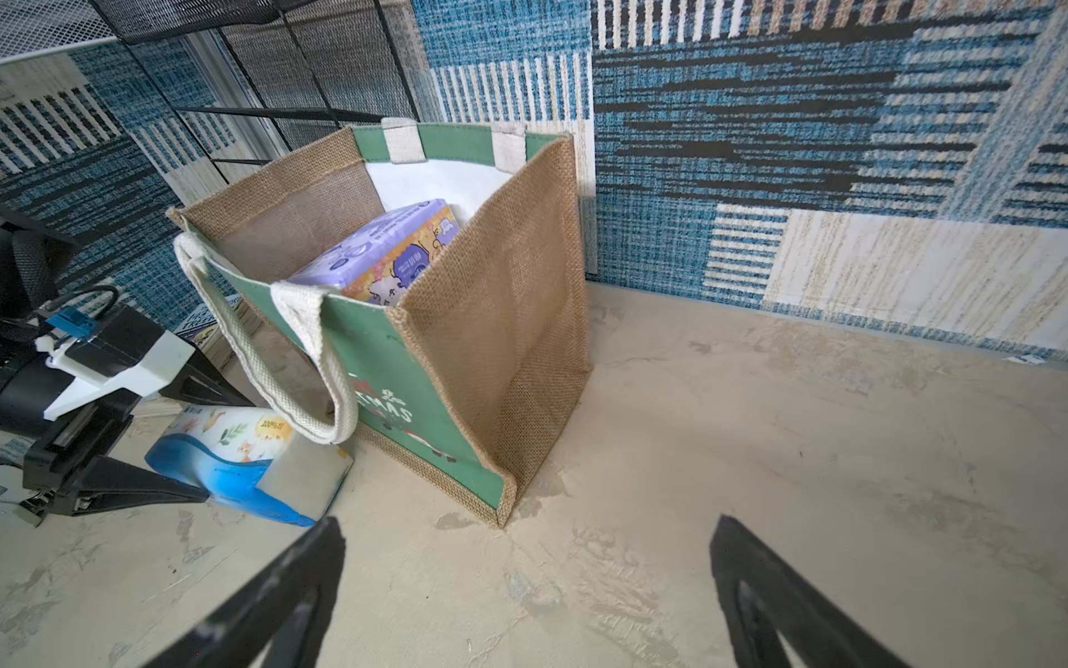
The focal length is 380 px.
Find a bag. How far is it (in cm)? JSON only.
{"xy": [461, 367], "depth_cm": 22.7}
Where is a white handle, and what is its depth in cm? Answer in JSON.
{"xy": [298, 300], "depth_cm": 18.2}
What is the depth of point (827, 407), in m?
0.344
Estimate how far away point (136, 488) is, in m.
0.284
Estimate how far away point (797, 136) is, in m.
0.349
